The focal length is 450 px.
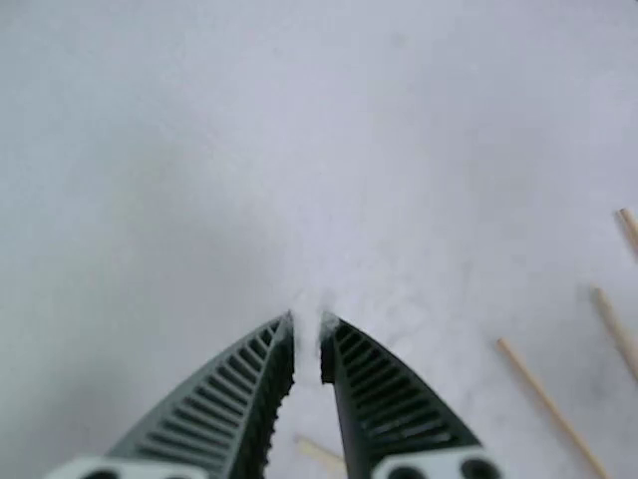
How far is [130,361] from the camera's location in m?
0.211

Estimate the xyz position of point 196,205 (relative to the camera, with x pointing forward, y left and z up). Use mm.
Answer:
(249, 68, 19)

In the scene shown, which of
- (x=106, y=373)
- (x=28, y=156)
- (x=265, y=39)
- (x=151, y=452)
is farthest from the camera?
(x=265, y=39)

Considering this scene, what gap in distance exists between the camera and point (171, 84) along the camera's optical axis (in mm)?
286

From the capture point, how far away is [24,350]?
211 mm

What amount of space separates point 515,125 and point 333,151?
0.118m

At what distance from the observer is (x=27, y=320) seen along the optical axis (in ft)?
0.712

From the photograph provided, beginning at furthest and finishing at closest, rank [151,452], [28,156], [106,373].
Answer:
[28,156] > [106,373] > [151,452]

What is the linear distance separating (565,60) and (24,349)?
0.370m

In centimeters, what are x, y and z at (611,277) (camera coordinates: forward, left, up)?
(24.2, -15.6, -2.0)

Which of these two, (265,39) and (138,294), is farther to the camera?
(265,39)

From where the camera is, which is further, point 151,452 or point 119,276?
point 119,276

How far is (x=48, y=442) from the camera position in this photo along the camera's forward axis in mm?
195

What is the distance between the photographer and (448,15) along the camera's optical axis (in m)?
0.328

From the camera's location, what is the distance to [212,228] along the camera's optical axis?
244 millimetres

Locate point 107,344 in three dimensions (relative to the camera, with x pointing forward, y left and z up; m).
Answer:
(0.214, 0.101, -0.049)

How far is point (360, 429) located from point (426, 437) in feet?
0.041

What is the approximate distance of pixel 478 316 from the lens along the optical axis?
22.9cm

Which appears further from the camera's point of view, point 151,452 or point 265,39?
point 265,39

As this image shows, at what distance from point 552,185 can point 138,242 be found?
0.778 feet

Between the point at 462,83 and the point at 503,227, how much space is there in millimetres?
107

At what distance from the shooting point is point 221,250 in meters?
0.238

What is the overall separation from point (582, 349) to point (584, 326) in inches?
0.48
